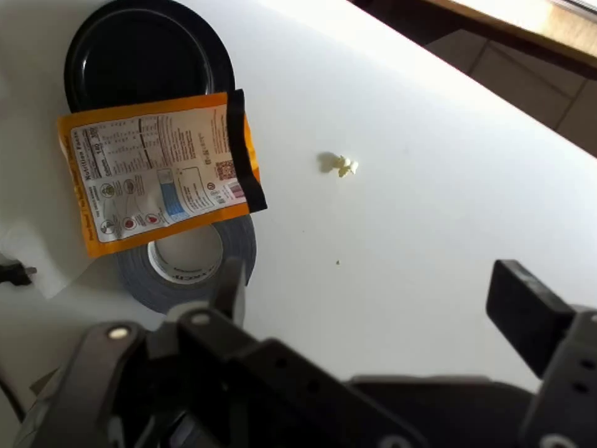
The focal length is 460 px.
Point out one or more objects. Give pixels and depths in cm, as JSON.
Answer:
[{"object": "round black dish", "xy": [145, 56], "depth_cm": 44.6}, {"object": "orange-edged pouch", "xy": [158, 174], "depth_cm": 44.0}, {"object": "white tabletop", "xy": [438, 212], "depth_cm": 56.3}, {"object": "small pale crumb", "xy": [344, 164], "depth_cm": 53.1}]

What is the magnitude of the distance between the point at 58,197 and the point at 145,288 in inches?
5.68

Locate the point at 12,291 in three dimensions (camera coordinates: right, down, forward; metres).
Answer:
(-0.340, 0.080, 0.528)

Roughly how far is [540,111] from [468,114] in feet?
3.06

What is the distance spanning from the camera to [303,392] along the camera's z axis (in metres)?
0.08

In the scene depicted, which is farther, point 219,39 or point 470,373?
point 470,373

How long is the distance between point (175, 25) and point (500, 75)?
1102mm

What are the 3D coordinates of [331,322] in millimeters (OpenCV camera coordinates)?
(41, 125, 579)

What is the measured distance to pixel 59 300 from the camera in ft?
1.76

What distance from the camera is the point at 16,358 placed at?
0.55m

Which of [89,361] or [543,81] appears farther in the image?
[543,81]

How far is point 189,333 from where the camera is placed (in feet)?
0.35

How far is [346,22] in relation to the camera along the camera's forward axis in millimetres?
505

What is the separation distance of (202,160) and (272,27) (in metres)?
0.18

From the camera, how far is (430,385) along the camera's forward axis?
0.10 meters

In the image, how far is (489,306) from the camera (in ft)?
0.54

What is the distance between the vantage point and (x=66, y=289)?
534 millimetres
